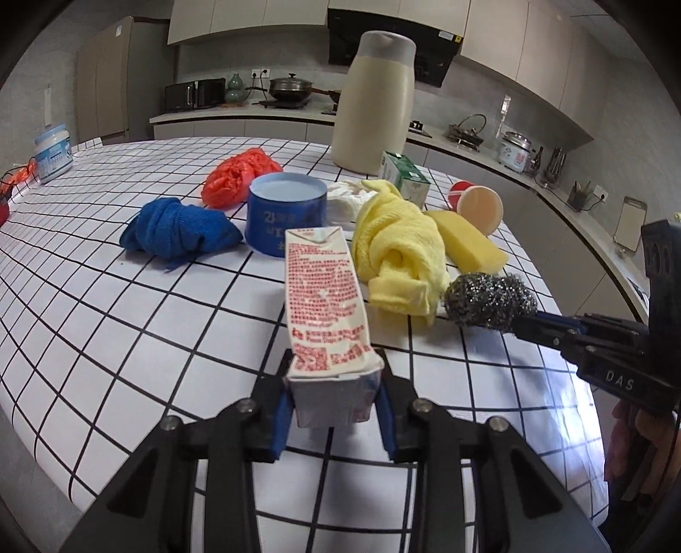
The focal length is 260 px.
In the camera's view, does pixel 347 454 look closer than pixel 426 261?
Yes

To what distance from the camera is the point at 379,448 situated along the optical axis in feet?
0.390

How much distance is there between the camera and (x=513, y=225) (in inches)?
61.83

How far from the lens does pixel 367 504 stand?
9.6 centimetres

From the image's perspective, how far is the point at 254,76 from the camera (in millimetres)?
1518

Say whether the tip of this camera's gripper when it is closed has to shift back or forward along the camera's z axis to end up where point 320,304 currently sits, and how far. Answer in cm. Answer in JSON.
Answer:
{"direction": "back", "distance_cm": 2.2}

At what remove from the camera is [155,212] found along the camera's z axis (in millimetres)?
173

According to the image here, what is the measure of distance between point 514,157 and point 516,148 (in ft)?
0.226

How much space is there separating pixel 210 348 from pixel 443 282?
161 millimetres

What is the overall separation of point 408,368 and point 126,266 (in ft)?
0.810

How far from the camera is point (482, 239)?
255 millimetres

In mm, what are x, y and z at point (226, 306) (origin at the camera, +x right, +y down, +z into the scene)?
(-74, 11, 171)

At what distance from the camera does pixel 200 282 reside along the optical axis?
183 mm

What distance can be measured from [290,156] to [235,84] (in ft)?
6.125

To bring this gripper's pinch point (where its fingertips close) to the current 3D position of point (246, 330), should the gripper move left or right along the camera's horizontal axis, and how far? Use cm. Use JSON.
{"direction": "left", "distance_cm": 5.5}

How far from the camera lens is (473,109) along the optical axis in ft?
4.841

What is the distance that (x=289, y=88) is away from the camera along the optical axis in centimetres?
138.3

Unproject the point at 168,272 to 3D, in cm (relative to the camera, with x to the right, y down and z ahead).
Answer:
(-13.6, -1.4, 18.4)

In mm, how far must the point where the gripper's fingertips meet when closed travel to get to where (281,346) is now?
40

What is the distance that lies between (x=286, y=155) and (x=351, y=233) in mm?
276

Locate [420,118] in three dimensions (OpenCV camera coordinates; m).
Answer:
(0.703, -1.364, 1.650)

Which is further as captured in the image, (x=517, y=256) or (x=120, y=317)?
(x=517, y=256)

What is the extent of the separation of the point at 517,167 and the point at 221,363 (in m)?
2.034

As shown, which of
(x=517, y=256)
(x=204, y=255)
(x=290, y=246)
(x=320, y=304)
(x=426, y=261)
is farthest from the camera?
(x=517, y=256)

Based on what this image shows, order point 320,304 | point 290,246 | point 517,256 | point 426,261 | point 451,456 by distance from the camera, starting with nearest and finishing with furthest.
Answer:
point 451,456, point 320,304, point 290,246, point 426,261, point 517,256

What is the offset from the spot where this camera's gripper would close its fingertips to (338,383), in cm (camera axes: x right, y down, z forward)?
(0.2, -0.3, -4.5)

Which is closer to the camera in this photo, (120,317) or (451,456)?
(451,456)
